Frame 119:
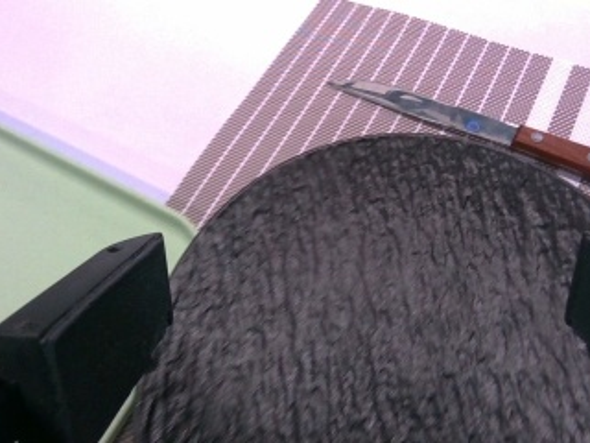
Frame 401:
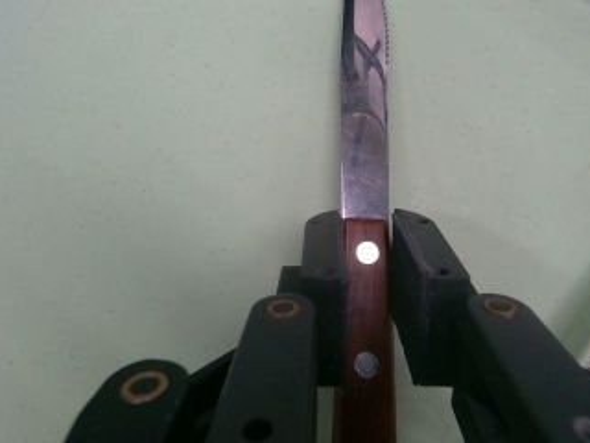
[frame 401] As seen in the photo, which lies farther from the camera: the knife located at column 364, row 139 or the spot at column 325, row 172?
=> the spot at column 325, row 172
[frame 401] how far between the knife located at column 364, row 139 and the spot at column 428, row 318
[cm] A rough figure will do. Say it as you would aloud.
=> five centimetres
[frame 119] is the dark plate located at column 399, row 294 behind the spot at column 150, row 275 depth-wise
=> yep
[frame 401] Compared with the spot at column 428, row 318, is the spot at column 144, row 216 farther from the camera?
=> yep
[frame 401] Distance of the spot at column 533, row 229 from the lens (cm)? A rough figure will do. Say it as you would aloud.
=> eleven centimetres
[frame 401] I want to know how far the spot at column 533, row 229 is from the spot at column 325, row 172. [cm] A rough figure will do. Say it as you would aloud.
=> six centimetres
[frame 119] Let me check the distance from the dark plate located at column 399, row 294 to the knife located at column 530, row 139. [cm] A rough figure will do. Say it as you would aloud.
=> ten centimetres
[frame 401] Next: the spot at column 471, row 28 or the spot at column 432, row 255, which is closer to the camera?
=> the spot at column 432, row 255
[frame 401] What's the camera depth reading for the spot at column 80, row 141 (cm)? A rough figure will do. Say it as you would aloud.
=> fourteen centimetres
